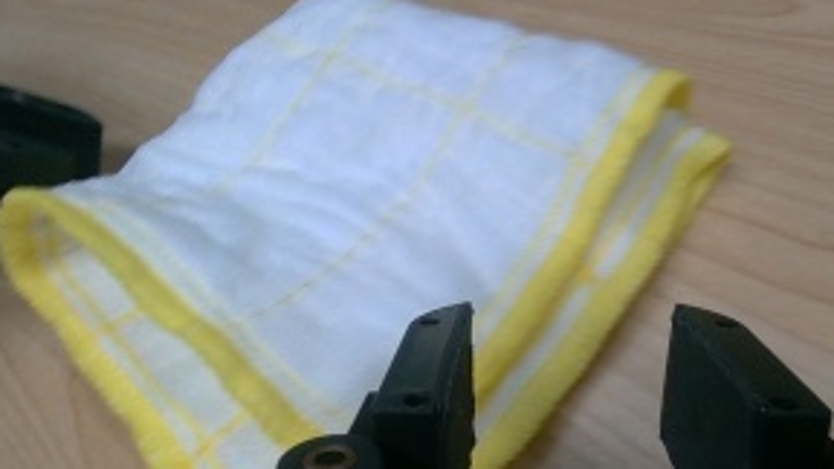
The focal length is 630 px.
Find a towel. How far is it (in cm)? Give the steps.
Pixel: (418, 160)
Edge pixels: (129, 421), (658, 70)
Size in the image = √((658 - 129)² + (421 - 70)²) = 635 px
Real size ≈ 14.7 cm
Depth = focal length × real size / size in the image = 630 × 14.7 / 635 = 14.6 cm
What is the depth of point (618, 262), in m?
0.147
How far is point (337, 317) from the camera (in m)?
0.132
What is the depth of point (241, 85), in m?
0.179
